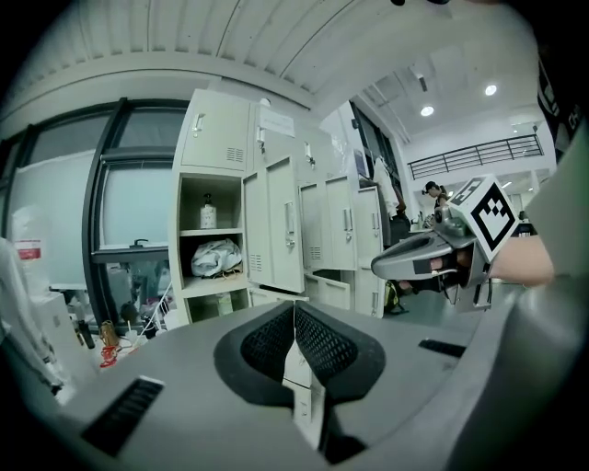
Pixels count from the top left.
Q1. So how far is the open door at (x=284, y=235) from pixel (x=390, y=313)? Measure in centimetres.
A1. ~144.2 centimetres.

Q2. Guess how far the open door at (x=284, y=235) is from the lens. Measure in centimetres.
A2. ~42.7 centimetres.

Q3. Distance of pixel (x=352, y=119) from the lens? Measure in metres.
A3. ~2.073 metres.

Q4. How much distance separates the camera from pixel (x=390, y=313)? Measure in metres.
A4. ~1.119 metres.

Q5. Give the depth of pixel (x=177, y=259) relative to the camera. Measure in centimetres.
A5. ~39.4 centimetres.

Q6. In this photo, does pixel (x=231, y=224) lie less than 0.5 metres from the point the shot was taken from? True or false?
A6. False.

